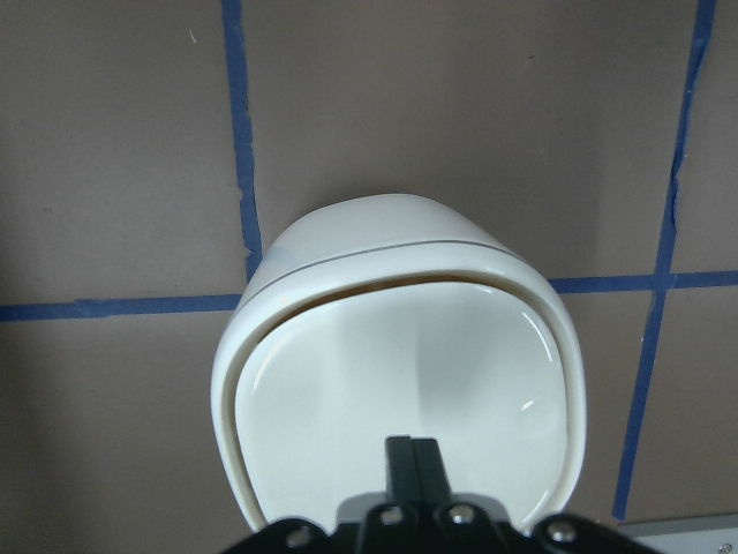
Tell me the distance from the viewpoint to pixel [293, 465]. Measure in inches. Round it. Somewhere near 7 inches.
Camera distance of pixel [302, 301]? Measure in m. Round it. About 0.17 meters from the camera.
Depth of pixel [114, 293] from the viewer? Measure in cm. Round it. Looks like 30 centimeters.
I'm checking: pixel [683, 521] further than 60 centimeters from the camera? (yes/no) no
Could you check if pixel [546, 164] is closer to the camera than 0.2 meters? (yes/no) no
